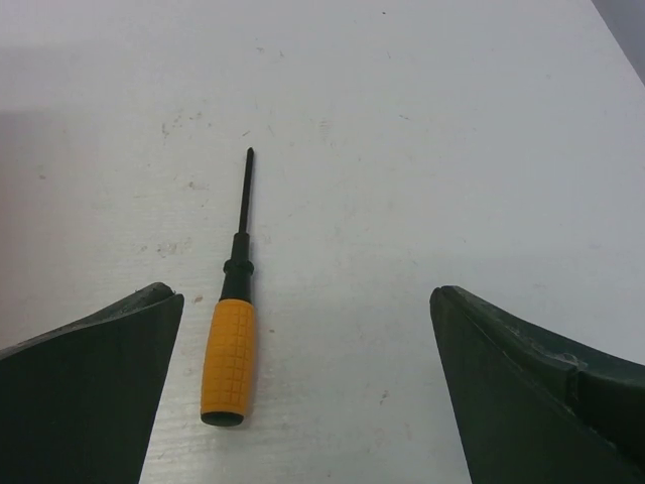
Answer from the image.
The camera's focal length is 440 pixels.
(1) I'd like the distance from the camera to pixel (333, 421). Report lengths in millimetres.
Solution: Approx. 199 mm
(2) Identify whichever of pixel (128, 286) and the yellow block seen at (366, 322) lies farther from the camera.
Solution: No yellow block in this image
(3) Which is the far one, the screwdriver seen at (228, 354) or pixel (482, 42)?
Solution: Pixel (482, 42)
